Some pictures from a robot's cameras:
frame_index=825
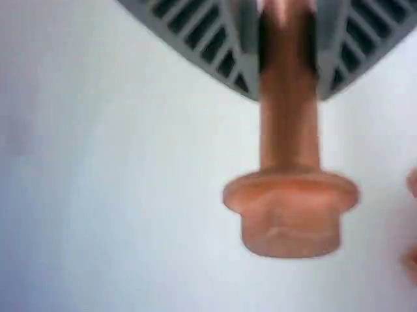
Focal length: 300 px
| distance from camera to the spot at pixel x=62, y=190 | 0.155 m |
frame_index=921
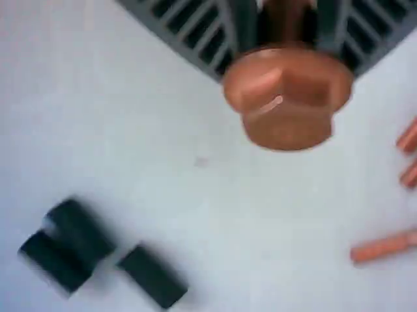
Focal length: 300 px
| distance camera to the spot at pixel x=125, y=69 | 0.285 m |
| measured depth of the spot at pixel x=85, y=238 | 0.255 m |
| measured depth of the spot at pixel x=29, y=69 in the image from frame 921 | 0.271 m |
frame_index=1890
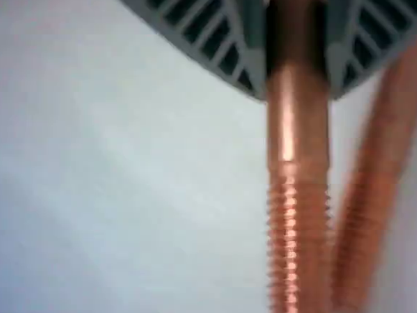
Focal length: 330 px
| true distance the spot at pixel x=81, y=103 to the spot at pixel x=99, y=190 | 0.044 m |
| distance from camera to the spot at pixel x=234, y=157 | 0.153 m |
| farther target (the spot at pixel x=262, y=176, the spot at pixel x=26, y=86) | the spot at pixel x=262, y=176 |
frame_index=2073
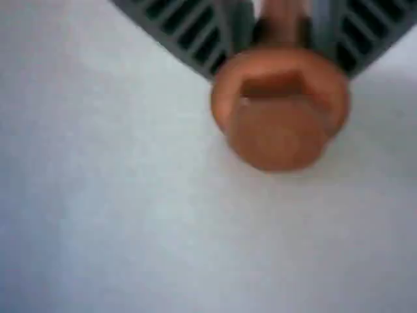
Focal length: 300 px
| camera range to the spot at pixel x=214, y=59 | 0.071 m |
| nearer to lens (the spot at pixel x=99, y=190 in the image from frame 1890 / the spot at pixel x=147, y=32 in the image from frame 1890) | the spot at pixel x=147, y=32 in the image from frame 1890 |
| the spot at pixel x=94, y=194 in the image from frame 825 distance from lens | 0.156 m |
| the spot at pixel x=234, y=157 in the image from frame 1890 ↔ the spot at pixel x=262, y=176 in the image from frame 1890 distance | 0.019 m |
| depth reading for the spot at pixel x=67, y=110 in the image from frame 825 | 0.139 m |
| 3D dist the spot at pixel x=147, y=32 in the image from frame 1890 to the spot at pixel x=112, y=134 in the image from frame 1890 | 0.045 m |
